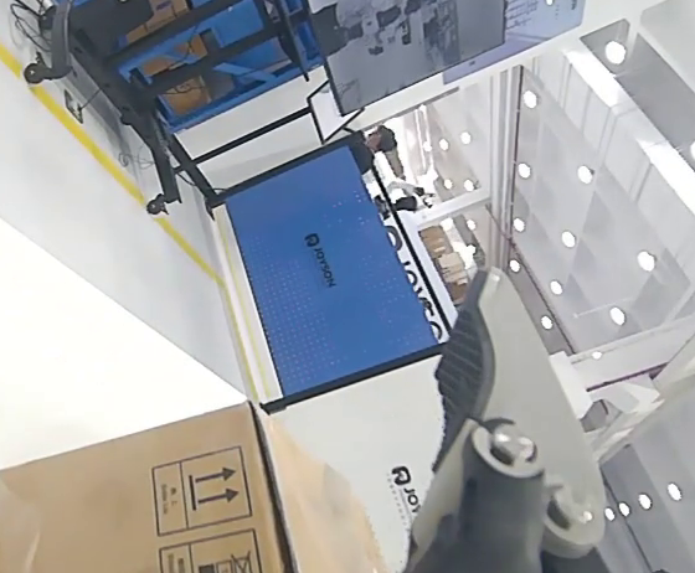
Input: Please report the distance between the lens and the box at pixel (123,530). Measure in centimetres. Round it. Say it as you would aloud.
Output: twenty-seven centimetres
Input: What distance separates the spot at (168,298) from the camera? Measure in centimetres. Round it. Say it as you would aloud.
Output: two hundred sixty-three centimetres
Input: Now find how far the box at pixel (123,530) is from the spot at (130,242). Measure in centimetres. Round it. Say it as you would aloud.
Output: two hundred thirty-two centimetres
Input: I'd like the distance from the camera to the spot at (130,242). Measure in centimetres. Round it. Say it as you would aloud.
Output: two hundred forty-two centimetres
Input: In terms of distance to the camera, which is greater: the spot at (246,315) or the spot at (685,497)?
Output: the spot at (685,497)
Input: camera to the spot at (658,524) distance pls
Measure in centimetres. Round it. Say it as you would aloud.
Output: seven hundred twenty-four centimetres
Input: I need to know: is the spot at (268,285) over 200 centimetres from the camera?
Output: yes
